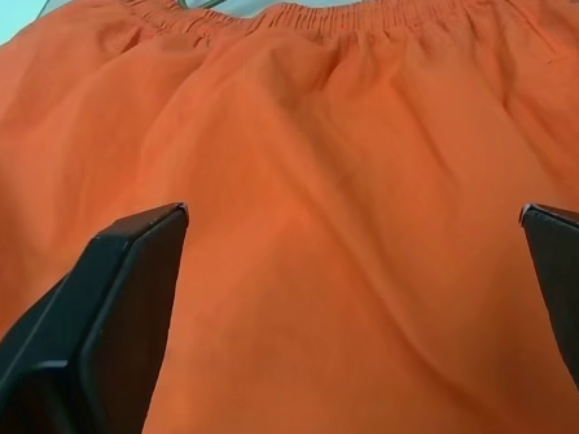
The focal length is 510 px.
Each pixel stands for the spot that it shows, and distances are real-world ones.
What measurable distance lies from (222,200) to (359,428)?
9.4 cm

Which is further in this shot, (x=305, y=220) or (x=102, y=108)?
(x=102, y=108)

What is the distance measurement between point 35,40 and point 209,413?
21.6 cm

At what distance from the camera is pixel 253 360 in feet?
0.527

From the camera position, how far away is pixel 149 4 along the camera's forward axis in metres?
0.281

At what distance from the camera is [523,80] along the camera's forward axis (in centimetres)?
18.5

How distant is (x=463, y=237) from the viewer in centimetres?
16.1

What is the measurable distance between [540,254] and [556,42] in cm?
12.4

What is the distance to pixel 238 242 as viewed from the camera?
0.183 m

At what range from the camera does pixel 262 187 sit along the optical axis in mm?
189

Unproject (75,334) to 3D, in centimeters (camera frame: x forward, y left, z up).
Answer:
(6.3, 2.6, -1.4)

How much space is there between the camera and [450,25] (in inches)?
8.50

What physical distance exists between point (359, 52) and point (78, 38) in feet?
0.479

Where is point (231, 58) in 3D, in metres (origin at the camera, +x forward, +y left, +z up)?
(0.230, 0.026, 0.072)

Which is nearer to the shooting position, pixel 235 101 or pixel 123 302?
pixel 123 302

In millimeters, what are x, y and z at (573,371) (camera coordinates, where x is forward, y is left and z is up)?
(86, -48, -26)

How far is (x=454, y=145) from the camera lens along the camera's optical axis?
0.575ft

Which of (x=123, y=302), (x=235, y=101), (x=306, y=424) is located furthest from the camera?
(x=235, y=101)

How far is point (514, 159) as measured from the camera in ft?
0.544

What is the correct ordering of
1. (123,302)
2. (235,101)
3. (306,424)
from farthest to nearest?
(235,101) → (306,424) → (123,302)

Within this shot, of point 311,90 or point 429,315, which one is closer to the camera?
point 429,315

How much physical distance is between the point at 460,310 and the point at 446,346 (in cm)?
1.2

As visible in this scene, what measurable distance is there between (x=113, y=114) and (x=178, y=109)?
0.033 meters
